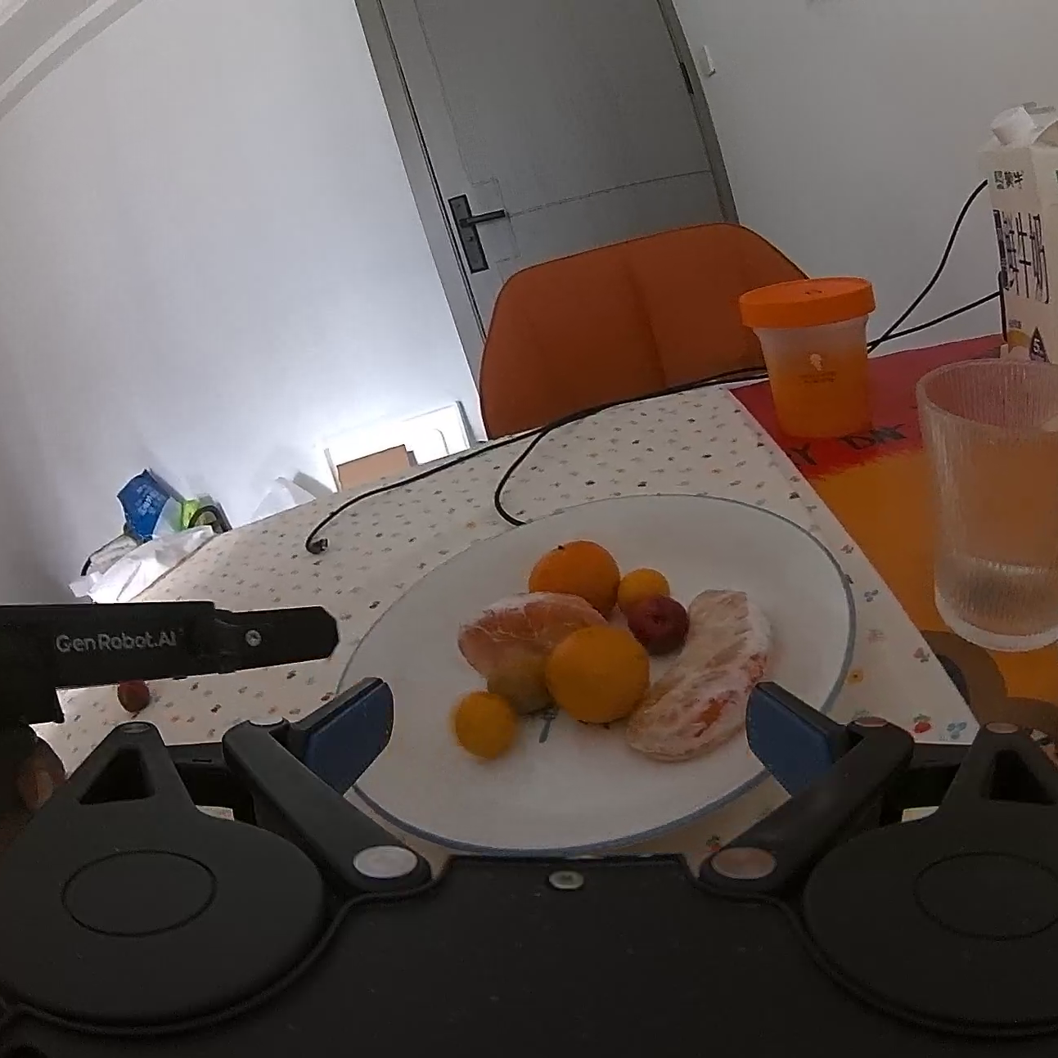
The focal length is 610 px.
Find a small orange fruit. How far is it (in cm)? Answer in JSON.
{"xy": [583, 570], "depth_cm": 28.0}
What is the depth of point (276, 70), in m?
1.280
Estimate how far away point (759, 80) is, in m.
1.076
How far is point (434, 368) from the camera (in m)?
1.775
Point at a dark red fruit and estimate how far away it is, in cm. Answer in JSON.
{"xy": [660, 622], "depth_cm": 25.0}
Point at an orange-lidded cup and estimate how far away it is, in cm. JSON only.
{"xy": [810, 326], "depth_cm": 38.1}
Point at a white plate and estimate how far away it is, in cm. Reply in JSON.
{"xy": [574, 792], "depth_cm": 20.6}
